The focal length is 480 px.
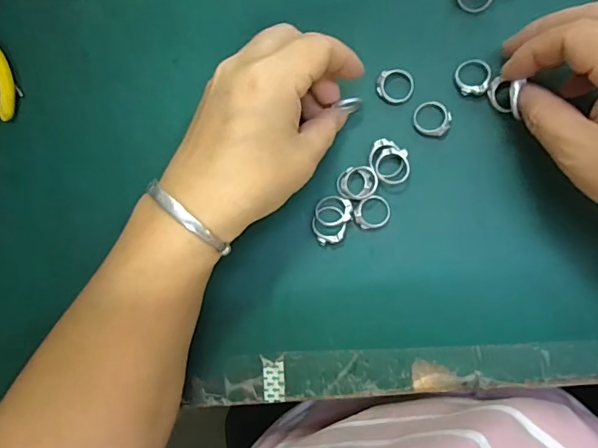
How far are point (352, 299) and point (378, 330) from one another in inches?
0.93

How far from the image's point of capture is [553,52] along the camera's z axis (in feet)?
0.784

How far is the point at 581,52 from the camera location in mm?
225

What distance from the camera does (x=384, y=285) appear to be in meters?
0.287

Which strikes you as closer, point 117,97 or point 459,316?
point 459,316

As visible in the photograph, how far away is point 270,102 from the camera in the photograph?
22.1cm

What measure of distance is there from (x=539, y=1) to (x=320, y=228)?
18.4 centimetres

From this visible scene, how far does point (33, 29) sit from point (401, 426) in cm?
33.6

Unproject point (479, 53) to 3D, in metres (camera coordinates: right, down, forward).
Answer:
(0.106, -0.099, 0.293)

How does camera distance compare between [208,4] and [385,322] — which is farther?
[208,4]

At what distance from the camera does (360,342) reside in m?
0.283

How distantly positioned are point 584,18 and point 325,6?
0.466 feet

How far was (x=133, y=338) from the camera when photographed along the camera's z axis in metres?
0.226

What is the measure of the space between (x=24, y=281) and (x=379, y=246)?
0.237 metres

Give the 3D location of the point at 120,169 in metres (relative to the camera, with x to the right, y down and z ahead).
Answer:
(-0.115, -0.034, 0.309)

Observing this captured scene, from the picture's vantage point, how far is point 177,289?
0.230 m

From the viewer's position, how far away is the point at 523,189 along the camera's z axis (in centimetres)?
28.3

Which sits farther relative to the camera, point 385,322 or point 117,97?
point 117,97

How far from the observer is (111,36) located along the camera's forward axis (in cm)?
31.8

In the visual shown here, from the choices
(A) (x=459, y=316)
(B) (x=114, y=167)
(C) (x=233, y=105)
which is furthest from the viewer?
(B) (x=114, y=167)

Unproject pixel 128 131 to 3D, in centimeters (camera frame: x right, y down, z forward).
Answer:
(-11.0, -5.9, 30.9)

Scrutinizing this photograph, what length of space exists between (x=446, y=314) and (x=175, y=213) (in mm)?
166

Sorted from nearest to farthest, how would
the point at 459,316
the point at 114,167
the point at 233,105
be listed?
the point at 233,105 → the point at 459,316 → the point at 114,167
